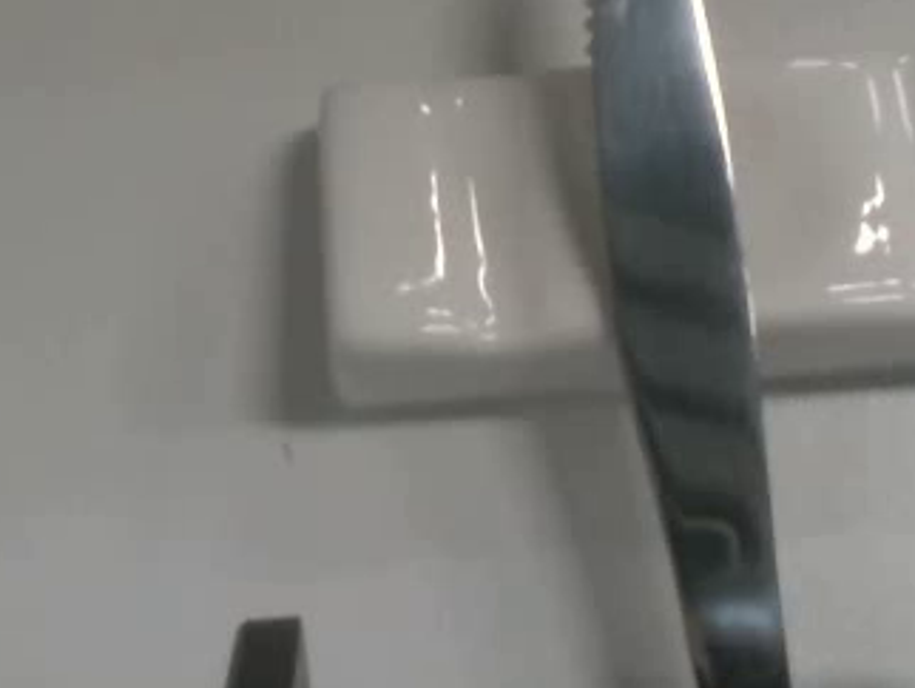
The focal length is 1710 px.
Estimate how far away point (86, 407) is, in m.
0.236
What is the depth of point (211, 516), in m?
0.231
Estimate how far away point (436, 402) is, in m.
0.235
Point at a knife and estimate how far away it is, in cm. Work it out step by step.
Location: (683, 314)
Edge pixels: (620, 342), (752, 323)
Size in pixels = √((752 - 620)² + (342 - 323)²) = 133 px
True size ≈ 1.6 cm
Distance = focal length · true size / size in pixels = 1710 · 1.6 / 133 = 20.6 cm
